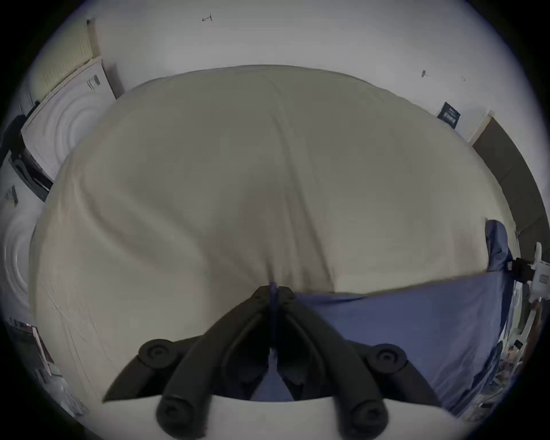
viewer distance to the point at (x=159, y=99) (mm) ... 290
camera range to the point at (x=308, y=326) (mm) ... 64
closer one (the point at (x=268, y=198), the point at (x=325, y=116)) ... point at (x=268, y=198)
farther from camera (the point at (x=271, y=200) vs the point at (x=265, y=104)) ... point at (x=265, y=104)
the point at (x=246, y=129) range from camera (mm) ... 198
